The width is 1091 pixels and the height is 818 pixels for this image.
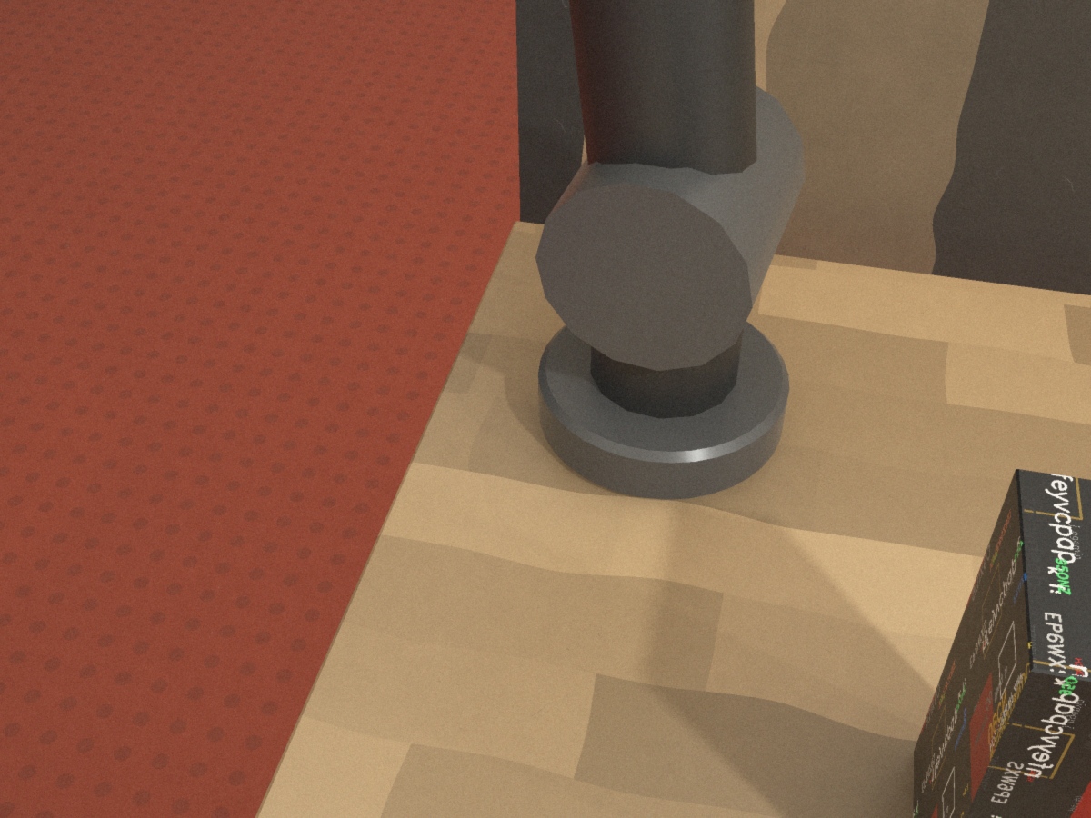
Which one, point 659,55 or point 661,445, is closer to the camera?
point 659,55

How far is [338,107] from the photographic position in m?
2.67

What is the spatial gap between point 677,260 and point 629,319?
0.146 feet

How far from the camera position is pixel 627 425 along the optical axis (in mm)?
644

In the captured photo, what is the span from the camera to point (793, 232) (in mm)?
862

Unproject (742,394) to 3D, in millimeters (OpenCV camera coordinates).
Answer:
(104, -8, 662)

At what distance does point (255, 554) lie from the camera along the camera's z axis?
1758mm

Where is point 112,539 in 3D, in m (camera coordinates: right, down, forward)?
(-0.617, 0.186, 1.780)

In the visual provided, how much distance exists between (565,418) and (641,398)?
1.63 inches

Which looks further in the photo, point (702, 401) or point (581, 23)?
point (702, 401)

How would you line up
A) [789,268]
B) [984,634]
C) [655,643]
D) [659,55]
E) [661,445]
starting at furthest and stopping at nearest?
1. [789,268]
2. [661,445]
3. [655,643]
4. [659,55]
5. [984,634]

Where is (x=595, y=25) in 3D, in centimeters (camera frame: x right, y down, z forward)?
(2.1, -15.9, 52.0)

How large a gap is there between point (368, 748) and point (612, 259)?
0.797 feet

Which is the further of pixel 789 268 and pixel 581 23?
pixel 789 268

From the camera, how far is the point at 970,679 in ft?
1.46

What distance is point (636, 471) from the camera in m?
0.64

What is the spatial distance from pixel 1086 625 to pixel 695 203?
0.24 m

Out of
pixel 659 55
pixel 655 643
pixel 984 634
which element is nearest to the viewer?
pixel 984 634

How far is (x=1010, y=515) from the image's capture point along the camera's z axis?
1.381ft

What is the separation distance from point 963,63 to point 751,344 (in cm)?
23.1

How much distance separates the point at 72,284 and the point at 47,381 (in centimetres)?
25.9

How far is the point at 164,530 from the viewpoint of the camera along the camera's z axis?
5.880 feet

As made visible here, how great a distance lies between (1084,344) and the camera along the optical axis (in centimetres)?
74.5
